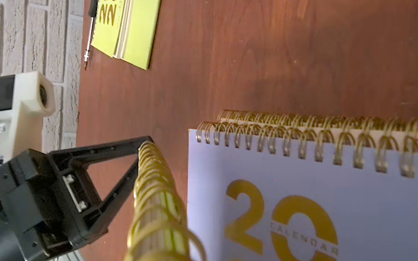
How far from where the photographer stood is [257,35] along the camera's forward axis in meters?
0.242

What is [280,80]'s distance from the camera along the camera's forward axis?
8.84 inches

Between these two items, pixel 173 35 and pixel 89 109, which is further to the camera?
pixel 89 109

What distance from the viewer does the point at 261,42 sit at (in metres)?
0.239

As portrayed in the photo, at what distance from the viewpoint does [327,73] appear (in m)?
0.200

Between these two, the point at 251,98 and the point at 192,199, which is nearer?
the point at 192,199

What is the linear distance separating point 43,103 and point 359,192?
0.224 m

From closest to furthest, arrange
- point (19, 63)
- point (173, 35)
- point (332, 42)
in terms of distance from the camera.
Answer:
1. point (332, 42)
2. point (173, 35)
3. point (19, 63)

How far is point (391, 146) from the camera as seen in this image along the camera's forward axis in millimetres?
133

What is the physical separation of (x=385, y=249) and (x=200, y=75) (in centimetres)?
20.3

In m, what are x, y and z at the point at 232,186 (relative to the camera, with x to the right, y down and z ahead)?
(0.012, 0.032, 0.189)

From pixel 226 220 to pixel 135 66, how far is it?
0.908 ft

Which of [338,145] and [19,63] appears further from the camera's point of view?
[19,63]

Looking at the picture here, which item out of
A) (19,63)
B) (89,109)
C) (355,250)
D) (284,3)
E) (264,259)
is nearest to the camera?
(355,250)

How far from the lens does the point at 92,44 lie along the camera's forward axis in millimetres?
531

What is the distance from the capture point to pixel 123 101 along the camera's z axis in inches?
17.19

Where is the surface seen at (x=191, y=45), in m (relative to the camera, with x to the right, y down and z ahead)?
(-0.020, -0.079, 0.307)

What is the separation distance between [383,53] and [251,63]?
9.1 cm

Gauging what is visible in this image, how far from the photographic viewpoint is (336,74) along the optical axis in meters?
0.196

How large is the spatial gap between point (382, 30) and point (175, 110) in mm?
195

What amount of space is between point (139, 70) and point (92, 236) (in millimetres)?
229

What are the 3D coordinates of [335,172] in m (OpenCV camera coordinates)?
(0.053, 0.017, 0.144)

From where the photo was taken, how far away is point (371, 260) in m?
0.133
